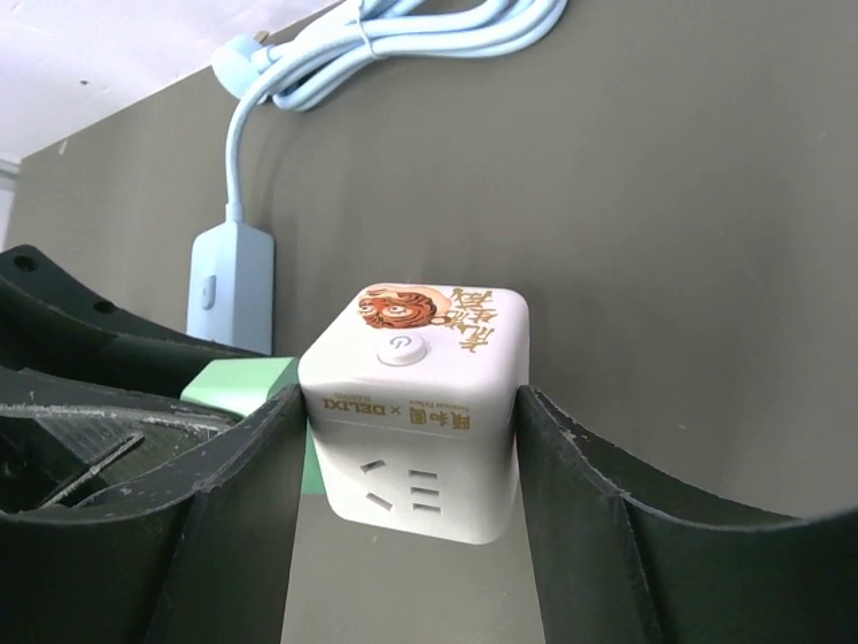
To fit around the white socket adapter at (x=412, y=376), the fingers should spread 2.0 inches.
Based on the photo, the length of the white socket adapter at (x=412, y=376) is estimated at 2.8 inches.
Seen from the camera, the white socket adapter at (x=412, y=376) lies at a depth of 4.9 inches.
